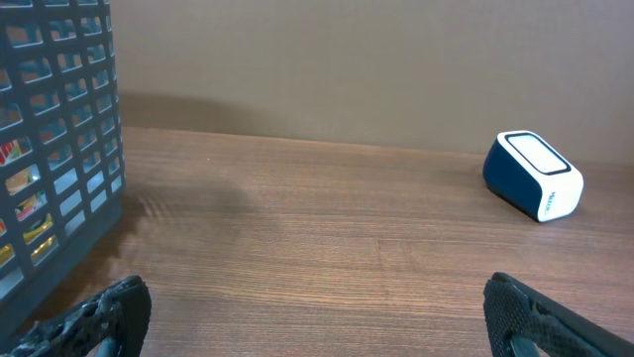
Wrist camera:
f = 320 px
**In this picture, how far from the camera is the point at column 277, row 140? Answer in a sentence.**
It's 611 mm away.

**Need depth of the point at column 17, row 196 from the camera. Tell me briefly.**
Around 219 mm.

**what is distance of the point at column 226, row 126 to the camera
Answer in a sentence.**
The camera is 624 mm from the point at column 226, row 126.

**distance camera the point at column 532, row 101
Tell me briefly.**
Around 582 mm.

**which is deeper the point at column 94, row 202 or the point at column 66, row 83
Answer in a sentence.**
The farther one is the point at column 94, row 202.

**What's the range from the camera to the point at column 78, row 317? Tell me briefly.**
68 mm or so.

